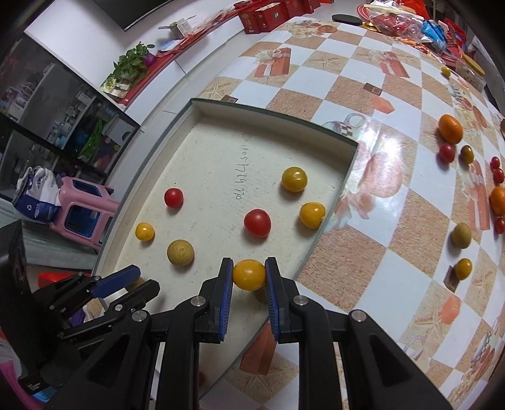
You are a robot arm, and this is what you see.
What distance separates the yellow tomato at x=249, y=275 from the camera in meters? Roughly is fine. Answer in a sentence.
The yellow tomato at x=249, y=275 is at a depth of 0.11 meters.

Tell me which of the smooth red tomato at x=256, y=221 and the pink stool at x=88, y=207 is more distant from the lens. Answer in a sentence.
Measured from the camera, the farther of the smooth red tomato at x=256, y=221 and the pink stool at x=88, y=207 is the pink stool.

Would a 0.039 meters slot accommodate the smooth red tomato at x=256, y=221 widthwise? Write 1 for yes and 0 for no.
1

